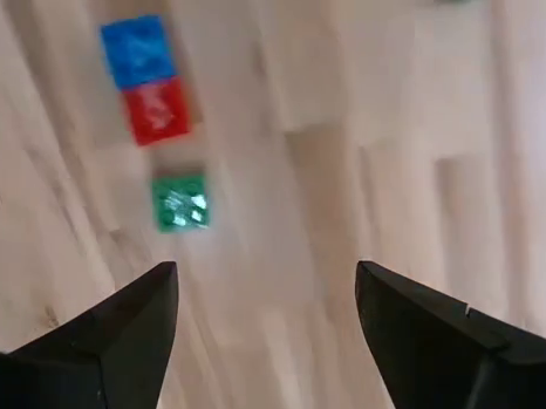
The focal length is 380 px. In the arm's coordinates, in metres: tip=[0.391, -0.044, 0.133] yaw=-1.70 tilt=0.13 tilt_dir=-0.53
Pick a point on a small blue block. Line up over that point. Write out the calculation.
Small blue block: pixel (135, 40)
Where the gripper would land: (240, 190)
Error right in the picture ~ -0.055 m
Error up in the picture ~ 0.085 m
Picture right, in the arm's axes = (cos(yaw), sin(yaw)) = (cos(-1.70), sin(-1.70)) = (-0.129, -0.992)
Picture up, in the arm's axes = (-sin(yaw), cos(yaw)) = (0.992, -0.129)
Move = error right * picture right + error up * picture up = -0.055 * (-0.129, -0.992) + 0.085 * (0.992, -0.129) = (0.091, 0.044) m
Target = tip + move = (0.391, -0.044) + (0.091, 0.044) = (0.482, 0.000) m
Length of the move = sqrt(0.091**2 + 0.044**2) = 0.101 m
Already lined up (within 0.02 m)? 0.101 >= 0.02, so no
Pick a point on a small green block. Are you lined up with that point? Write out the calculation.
Small green block: pixel (178, 192)
Where the gripper would land: (240, 190)
Error right in the picture ~ -0.037 m
Error up in the picture ~ 0.002 m
Picture right, in the arm's axes = (cos(yaw), sin(yaw)) = (cos(-1.70), sin(-1.70)) = (-0.129, -0.992)
Picture up, in the arm's axes = (-sin(yaw), cos(yaw)) = (0.992, -0.129)
Move = error right * picture right + error up * picture up = -0.037 * (-0.129, -0.992) + 0.002 * (0.992, -0.129) = (0.007, 0.036) m
Target = tip + move = (0.391, -0.044) + (0.007, 0.036) = (0.398, -0.008) m
Length of the move = sqrt(0.007**2 + 0.036**2) = 0.037 m
Lined up (within 0.02 m)? 0.037 >= 0.02, so no
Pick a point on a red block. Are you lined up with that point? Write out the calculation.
Red block: pixel (155, 103)
Where the gripper would land: (240, 190)
Error right in the picture ~ -0.047 m
Error up in the picture ~ 0.052 m
Picture right, in the arm's axes = (cos(yaw), sin(yaw)) = (cos(-1.70), sin(-1.70)) = (-0.129, -0.992)
Picture up, in the arm's axes = (-sin(yaw), cos(yaw)) = (0.992, -0.129)
Move = error right * picture right + error up * picture up = -0.047 * (-0.129, -0.992) + 0.052 * (0.992, -0.129) = (0.058, 0.040) m
Target = tip + move = (0.391, -0.044) + (0.058, 0.040) = (0.449, -0.004) m
Length of the move = sqrt(0.058**2 + 0.040**2) = 0.070 m
Lined up (within 0.02 m)? 0.070 >= 0.02, so no
